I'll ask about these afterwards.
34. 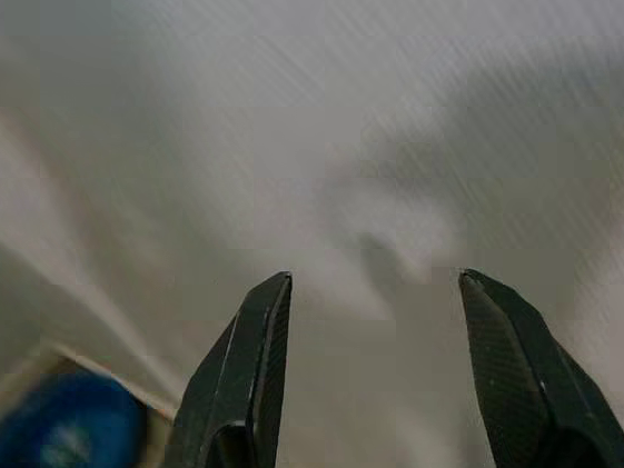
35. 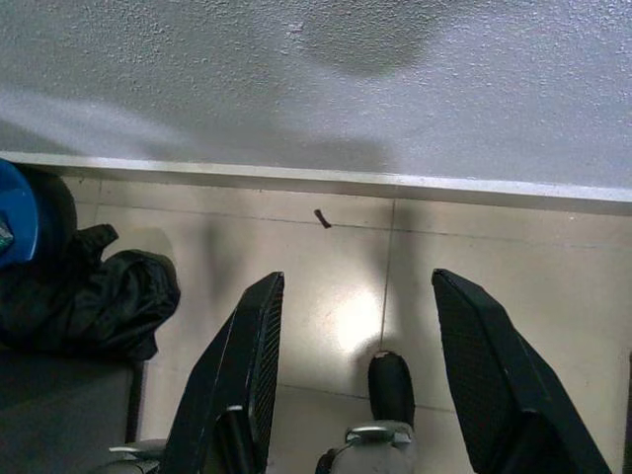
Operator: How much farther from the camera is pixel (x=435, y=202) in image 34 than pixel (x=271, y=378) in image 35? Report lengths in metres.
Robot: 0.075 m.
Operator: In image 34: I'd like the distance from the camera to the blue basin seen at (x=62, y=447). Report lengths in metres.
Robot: 0.958 m.
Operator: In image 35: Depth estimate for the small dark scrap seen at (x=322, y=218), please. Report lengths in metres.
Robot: 0.709 m.
